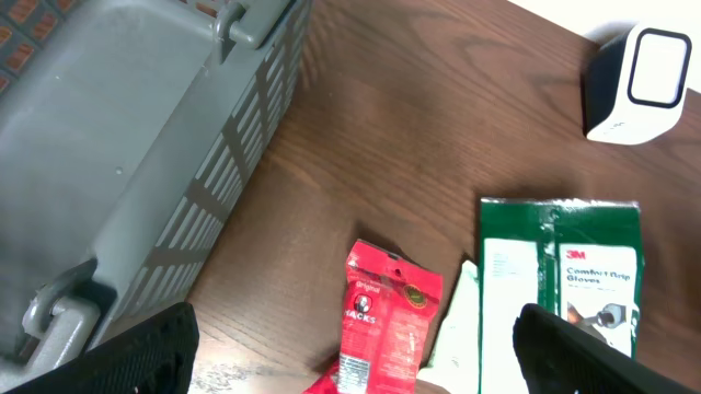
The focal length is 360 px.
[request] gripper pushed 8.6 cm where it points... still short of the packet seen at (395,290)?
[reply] yep
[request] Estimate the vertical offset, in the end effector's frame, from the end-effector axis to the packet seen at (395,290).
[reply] down: 16.7 cm
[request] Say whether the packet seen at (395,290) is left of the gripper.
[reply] nope
